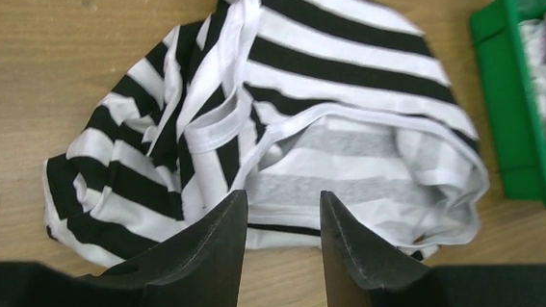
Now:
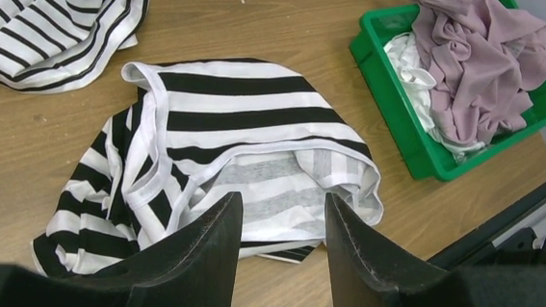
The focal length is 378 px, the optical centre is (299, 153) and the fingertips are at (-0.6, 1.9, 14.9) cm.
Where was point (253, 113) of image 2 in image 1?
[356, 66]
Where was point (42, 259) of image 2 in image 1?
[55, 188]
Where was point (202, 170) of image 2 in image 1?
[282, 123]
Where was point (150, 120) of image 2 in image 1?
[232, 40]
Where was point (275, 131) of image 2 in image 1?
[379, 96]
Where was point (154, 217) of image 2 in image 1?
[218, 171]
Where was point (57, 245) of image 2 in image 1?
[77, 175]
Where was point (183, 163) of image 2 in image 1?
[262, 107]
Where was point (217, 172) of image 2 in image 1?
[299, 130]
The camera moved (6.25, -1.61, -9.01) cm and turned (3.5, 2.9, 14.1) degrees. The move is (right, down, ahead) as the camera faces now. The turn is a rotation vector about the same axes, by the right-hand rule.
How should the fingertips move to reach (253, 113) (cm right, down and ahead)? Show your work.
In image 1: (356, 66)
Lens distortion: small
With the camera's turn undone = (356, 66) rotated by (-3.5, -2.9, -14.1) degrees = (316, 81)
Disparity in x = 316 - 253 = 63 px
Pixels from centre = 316 - 299 = 17 px
Depth = (focal length · move right - pixels from centre · move ahead) / disparity = (378 · 6.25 - 17 · (-9.01)) / 63 = (2362.5 - (-153.17)) / 63 = 2515.67 / 63 = 39.9 cm
Right of the camera = (x - centre x) · depth / focal length = (253 - 299) · 39.9 / 378 = -4.9 cm
Down from the camera = (y - centre y) · depth / focal length = (113 - 153) · 39.9 / 378 = -4.2 cm
From the fingertips = (right, down, depth) - fingertips = (-4.9, -4.2, 39.9) - (-0.6, 1.9, 14.9) = (-4.3, -6.1, 25.0) cm
Between the fingers? no
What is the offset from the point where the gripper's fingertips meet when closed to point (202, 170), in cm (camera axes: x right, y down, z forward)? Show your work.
In image 1: (282, 123)
Lens distortion: small
With the camera's turn undone = (282, 123) rotated by (-3.5, -2.9, -14.1) degrees = (259, 153)
Disparity in x = 259 - 202 = 57 px
Pixels from centre = 259 - 299 = -40 px
Depth = (focal length · move right - pixels from centre · move ahead) / disparity = (378 · 6.25 - (-40) · (-9.01)) / 57 = (2362.5 - 360.4) / 57 = 2002.1 / 57 = 35.1 cm
Right of the camera = (x - centre x) · depth / focal length = (202 - 299) · 35.1 / 378 = -9.0 cm
Down from the camera = (y - centre y) · depth / focal length = (170 - 153) · 35.1 / 378 = 1.6 cm
From the fingertips = (right, down, depth) - fingertips = (-9.0, 1.6, 35.1) - (-0.6, 1.9, 14.9) = (-8.4, -0.3, 20.2) cm
Between the fingers? no
